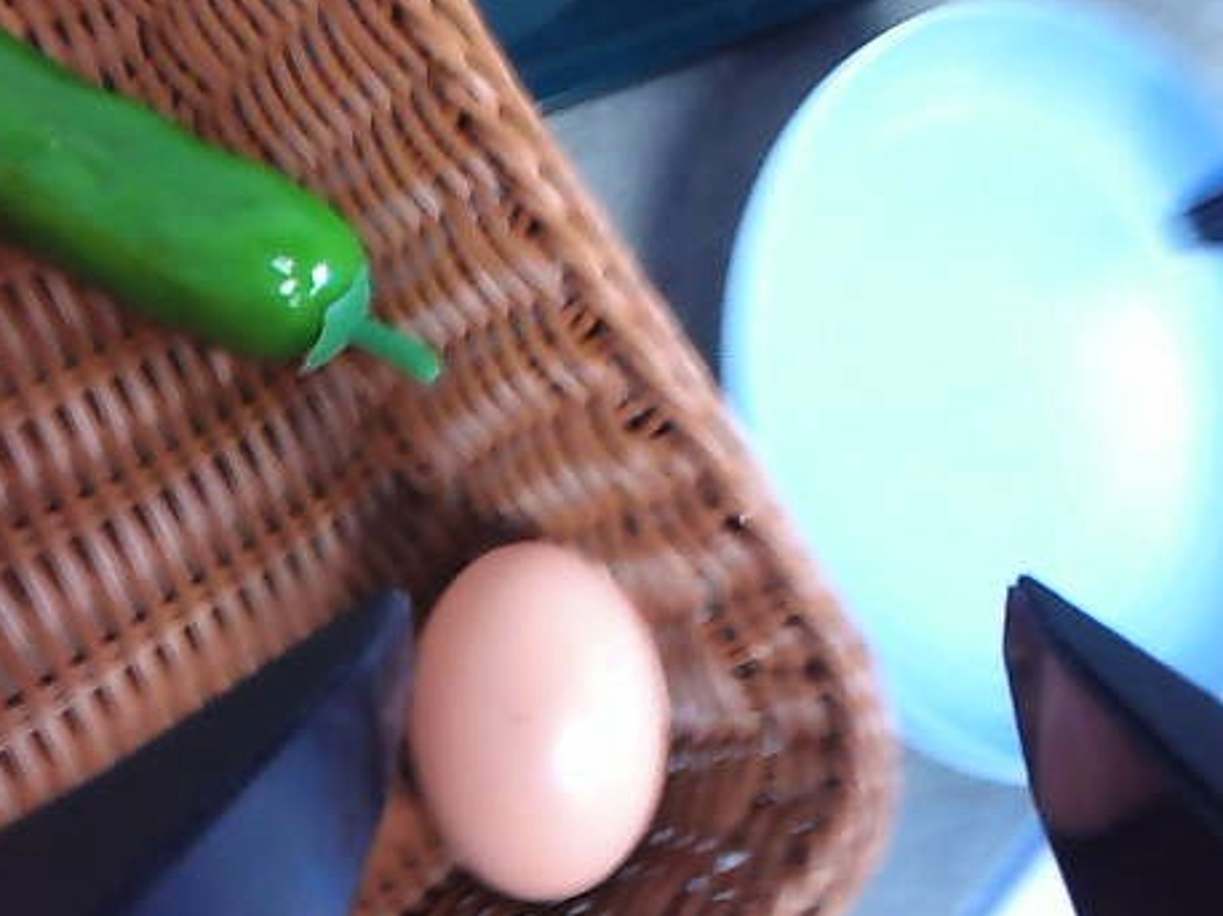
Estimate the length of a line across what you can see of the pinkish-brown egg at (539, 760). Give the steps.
Actual size ≈ 6.0 cm
Opposite edges: (539, 543), (539, 901)
Size in the image = 901 - 543 = 358 px
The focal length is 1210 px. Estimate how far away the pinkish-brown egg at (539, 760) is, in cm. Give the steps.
Depth = focal length · actual size / size in the image = 1210 · 6.0 / 358 = 20.3 cm
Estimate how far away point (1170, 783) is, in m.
0.09
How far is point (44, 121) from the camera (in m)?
0.20
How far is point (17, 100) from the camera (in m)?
0.20
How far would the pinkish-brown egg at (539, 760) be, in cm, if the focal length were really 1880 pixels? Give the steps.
Depth = focal length · actual size / size in the image = 1880 · 6.0 / 358 = 31.5 cm
